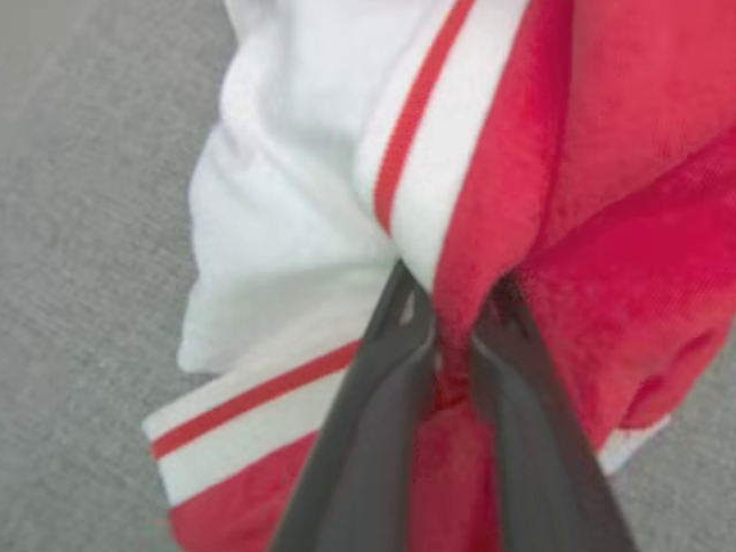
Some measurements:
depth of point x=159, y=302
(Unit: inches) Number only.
6.1
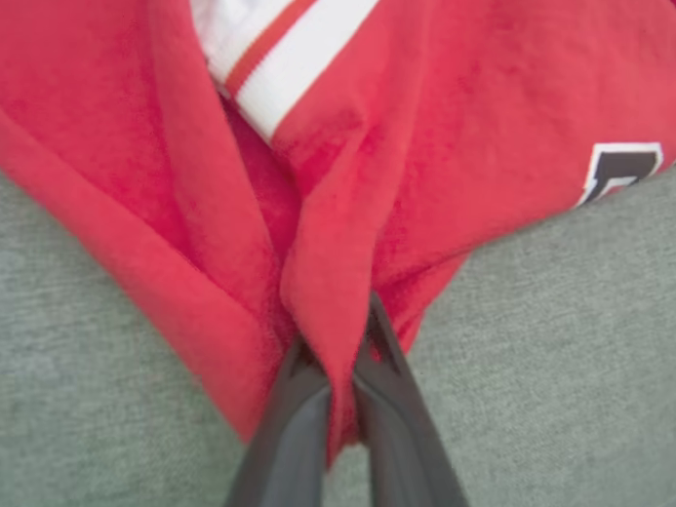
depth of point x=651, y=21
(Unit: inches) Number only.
5.6
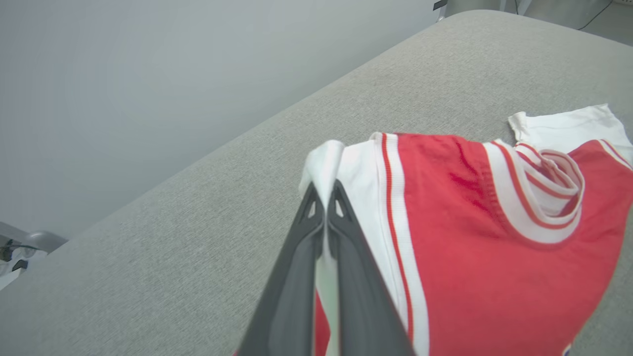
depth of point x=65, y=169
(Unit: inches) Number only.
17.2
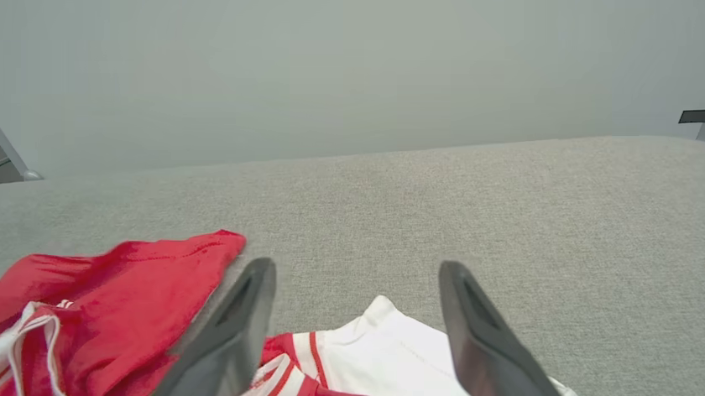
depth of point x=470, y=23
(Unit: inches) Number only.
22.9
